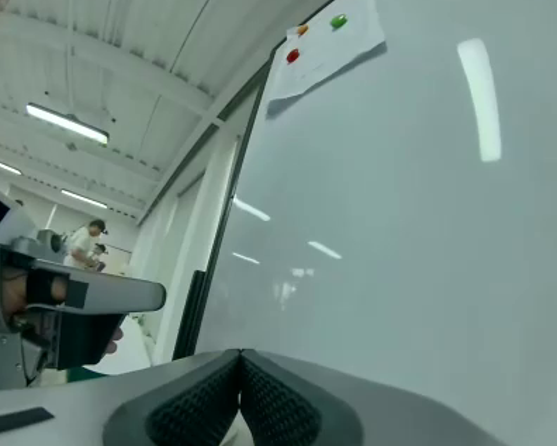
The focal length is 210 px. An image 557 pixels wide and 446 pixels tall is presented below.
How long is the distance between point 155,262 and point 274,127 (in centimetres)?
334.5

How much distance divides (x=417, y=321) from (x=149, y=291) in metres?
0.180

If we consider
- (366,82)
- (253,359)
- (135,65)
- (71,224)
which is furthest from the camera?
(71,224)

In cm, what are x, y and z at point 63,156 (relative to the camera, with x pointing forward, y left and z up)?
(289.5, 417.0, 146.4)

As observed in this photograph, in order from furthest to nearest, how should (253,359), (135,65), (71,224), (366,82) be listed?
1. (71,224)
2. (135,65)
3. (366,82)
4. (253,359)

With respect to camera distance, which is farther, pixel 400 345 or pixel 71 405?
pixel 400 345

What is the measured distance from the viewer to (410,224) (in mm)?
115

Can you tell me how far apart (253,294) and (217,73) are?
6.930 ft

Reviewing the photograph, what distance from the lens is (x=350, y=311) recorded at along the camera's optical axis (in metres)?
0.120

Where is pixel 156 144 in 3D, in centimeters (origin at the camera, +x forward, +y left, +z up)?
(262.5, 167.4, 115.7)

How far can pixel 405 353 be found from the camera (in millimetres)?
89

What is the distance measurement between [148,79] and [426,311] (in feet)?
7.597

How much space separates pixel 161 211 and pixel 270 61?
3.467 metres

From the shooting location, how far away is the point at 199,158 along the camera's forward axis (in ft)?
7.943

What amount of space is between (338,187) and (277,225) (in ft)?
0.221

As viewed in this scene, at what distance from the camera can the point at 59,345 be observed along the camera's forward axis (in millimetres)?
104

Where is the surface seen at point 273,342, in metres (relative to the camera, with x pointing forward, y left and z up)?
(0.150, 0.002, -0.092)

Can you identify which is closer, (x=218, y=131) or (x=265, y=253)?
(x=265, y=253)

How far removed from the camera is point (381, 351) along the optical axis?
0.319ft

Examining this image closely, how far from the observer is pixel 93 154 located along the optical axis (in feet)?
8.226

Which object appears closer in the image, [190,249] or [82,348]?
[82,348]

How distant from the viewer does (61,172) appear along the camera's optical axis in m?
3.394

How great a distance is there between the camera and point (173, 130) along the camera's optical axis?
2.359 meters
